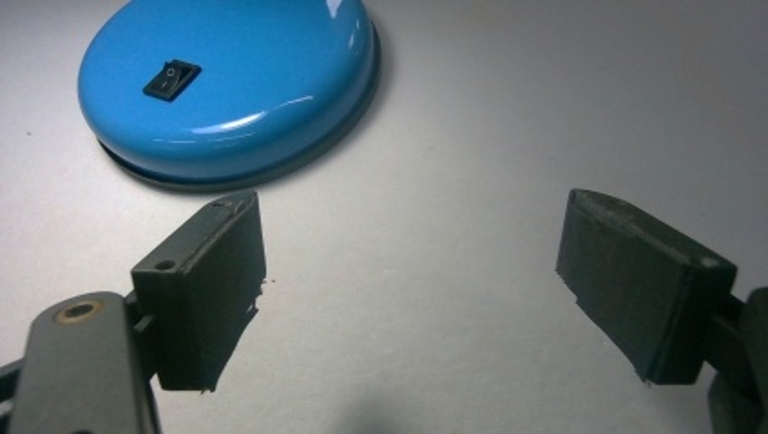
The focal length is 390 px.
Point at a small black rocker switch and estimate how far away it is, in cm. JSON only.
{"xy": [171, 78], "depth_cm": 16.4}
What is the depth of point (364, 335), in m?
0.131
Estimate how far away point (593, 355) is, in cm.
12.3
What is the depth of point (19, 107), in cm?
20.1
